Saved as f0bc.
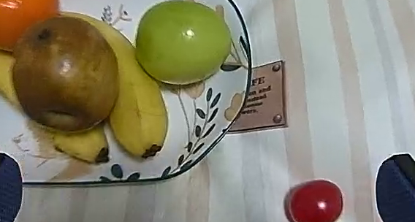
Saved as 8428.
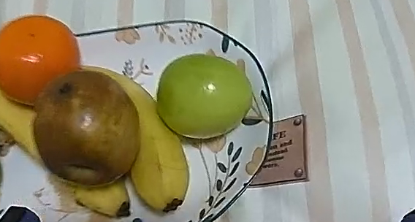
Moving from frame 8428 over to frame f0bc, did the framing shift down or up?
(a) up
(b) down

(b) down

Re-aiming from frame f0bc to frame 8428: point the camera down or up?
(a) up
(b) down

(a) up

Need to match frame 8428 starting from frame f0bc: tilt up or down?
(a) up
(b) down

(a) up

